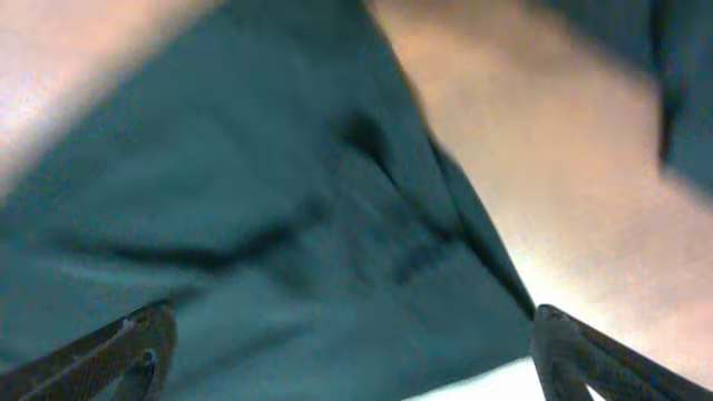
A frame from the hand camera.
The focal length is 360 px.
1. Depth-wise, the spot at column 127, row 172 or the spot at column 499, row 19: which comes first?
the spot at column 499, row 19
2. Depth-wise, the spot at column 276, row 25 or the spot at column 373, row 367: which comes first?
the spot at column 276, row 25
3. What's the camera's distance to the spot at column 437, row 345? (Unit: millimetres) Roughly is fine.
233 millimeters
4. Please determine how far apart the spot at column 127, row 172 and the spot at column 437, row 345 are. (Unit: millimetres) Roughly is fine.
240 millimeters
